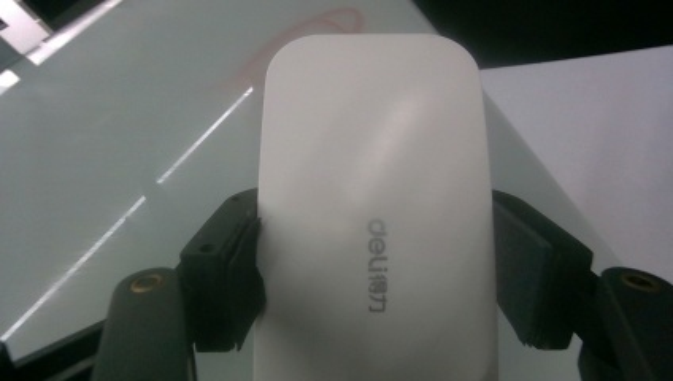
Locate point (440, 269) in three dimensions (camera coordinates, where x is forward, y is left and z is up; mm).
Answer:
(87, -26, -20)

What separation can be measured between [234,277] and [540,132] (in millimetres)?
390

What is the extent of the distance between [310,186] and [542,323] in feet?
0.203

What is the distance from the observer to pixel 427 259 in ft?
0.287

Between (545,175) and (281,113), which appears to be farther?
(545,175)

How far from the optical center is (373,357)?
3.31 inches

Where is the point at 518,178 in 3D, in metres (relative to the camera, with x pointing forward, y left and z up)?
(0.343, -0.181, 0.012)

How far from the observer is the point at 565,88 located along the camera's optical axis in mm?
392

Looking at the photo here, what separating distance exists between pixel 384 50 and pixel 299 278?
0.238ft

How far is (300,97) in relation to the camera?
9.8 centimetres

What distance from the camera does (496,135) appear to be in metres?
0.401

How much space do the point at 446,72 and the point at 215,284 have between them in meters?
0.087

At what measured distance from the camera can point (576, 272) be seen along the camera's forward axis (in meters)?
0.069

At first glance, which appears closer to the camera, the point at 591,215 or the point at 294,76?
the point at 294,76

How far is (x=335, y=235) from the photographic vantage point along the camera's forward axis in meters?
0.089

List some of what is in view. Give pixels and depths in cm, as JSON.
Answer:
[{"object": "white eraser", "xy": [373, 213], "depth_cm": 9.0}]

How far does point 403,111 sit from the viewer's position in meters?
0.097

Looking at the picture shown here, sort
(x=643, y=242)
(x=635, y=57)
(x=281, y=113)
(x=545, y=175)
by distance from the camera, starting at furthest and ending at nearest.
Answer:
(x=635, y=57) → (x=545, y=175) → (x=643, y=242) → (x=281, y=113)
